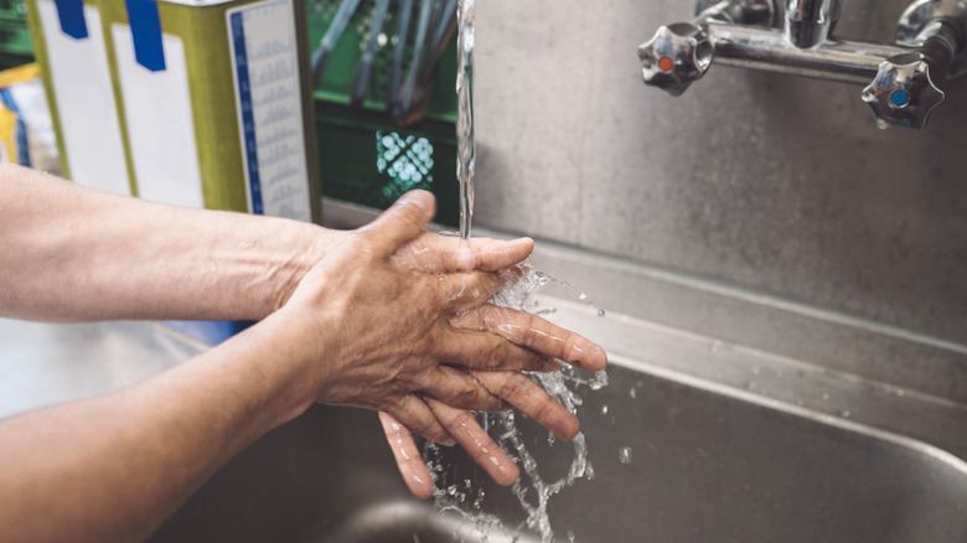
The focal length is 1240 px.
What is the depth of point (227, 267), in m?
0.937
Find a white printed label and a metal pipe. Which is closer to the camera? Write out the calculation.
White printed label: at (160, 123), depth ~ 104.1 cm
Metal pipe: at (797, 58), depth ~ 86.4 cm
Comparison: 86.4 < 104.1
Closer to the camera: metal pipe
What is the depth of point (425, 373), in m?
0.939
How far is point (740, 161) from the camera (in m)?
1.025
